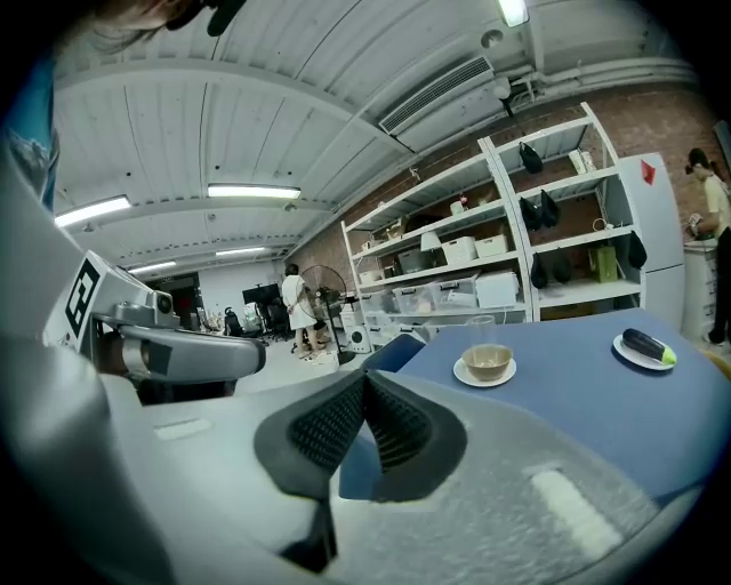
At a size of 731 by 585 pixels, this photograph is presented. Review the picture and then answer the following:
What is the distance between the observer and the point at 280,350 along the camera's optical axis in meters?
3.46

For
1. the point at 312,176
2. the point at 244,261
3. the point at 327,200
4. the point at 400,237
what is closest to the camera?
the point at 400,237

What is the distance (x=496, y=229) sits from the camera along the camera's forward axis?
1572 mm

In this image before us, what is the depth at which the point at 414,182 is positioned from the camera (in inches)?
84.39

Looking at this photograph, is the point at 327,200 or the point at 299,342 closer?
the point at 299,342

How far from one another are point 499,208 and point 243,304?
6.28 m

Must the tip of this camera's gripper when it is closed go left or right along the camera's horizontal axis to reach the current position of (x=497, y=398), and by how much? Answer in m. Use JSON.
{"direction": "right", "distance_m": 0.267}

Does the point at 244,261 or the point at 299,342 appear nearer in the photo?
the point at 299,342

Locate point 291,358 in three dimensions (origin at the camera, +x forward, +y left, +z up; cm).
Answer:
(287.5, 133.8, -130.6)

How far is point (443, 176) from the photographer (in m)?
1.31

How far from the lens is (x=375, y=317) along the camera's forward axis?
2.27 meters

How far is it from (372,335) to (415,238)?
4.472 ft

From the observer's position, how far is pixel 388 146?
6.671 ft

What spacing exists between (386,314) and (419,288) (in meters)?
0.59

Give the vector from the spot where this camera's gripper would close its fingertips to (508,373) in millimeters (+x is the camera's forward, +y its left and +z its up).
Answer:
(188, -324, -139)

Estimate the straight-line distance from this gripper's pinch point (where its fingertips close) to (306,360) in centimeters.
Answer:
294.2

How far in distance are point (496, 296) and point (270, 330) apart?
537.8 cm

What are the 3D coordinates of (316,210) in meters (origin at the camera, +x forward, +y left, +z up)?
(3.229, 0.969, 1.509)

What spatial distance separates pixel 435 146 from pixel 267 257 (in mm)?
5496

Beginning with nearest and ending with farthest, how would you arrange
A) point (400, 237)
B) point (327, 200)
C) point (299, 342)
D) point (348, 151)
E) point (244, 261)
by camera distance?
point (400, 237) → point (348, 151) → point (299, 342) → point (327, 200) → point (244, 261)

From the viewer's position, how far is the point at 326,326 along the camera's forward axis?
3478 millimetres

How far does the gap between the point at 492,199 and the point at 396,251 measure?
4.726 ft

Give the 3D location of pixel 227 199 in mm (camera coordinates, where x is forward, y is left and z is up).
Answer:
(2043, 2078, 1315)

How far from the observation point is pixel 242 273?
15.936 feet

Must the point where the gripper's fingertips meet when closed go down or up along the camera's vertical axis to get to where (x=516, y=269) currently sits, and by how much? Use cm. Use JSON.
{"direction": "up", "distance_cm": 23.2}

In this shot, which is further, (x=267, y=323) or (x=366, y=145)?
(x=267, y=323)

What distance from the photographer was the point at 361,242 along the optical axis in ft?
10.17
